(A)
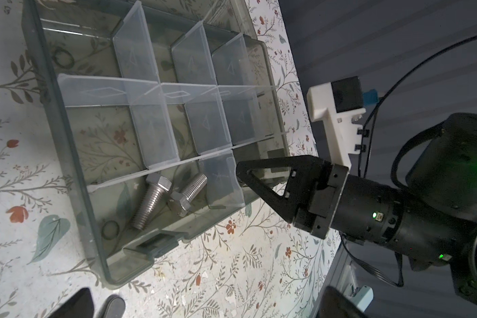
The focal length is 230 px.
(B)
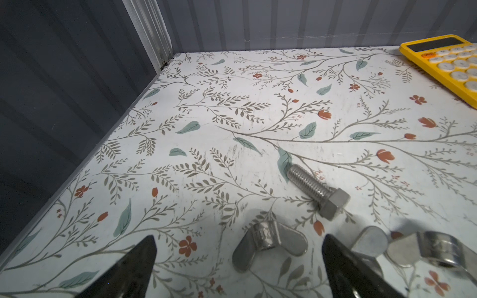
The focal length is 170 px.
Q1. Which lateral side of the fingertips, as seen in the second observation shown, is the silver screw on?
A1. Right.

